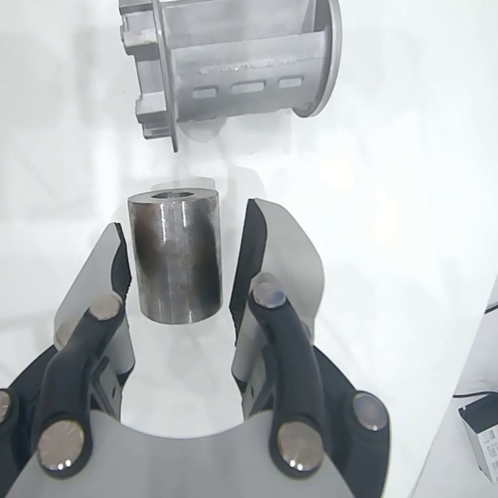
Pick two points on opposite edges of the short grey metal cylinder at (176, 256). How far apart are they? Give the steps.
Actual span: about 3.1 cm
Edge pixels: (135, 258), (220, 254)
Apparent span = sqrt((220 - 135)^2 + (258 - 254)^2) = 85 px
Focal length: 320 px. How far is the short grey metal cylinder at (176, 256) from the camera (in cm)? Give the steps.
Distance = focal length * actual span / apparent span = 320 * 3.1 / 85 = 11.7 cm
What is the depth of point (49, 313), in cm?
18.0
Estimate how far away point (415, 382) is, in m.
0.170
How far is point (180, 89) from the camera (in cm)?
10.7
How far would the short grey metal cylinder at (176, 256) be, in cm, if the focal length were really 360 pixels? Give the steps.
Distance = focal length * actual span / apparent span = 360 * 3.1 / 85 = 13.1 cm
